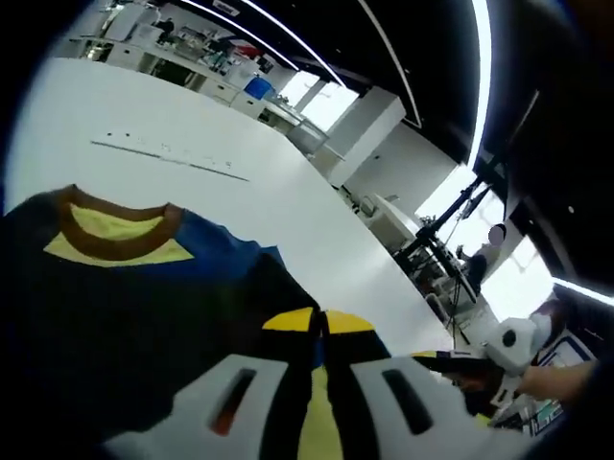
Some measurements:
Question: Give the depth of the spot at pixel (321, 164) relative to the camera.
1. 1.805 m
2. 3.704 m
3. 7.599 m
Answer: 2. 3.704 m

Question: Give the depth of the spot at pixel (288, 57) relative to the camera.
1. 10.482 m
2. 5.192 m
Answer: 2. 5.192 m

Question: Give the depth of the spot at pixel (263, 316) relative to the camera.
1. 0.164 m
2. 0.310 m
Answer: 1. 0.164 m

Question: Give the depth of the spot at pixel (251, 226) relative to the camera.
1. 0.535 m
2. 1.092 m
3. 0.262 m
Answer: 3. 0.262 m

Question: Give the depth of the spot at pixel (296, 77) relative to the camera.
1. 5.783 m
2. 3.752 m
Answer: 1. 5.783 m

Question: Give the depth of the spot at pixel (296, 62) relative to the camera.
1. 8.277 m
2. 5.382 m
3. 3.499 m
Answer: 2. 5.382 m

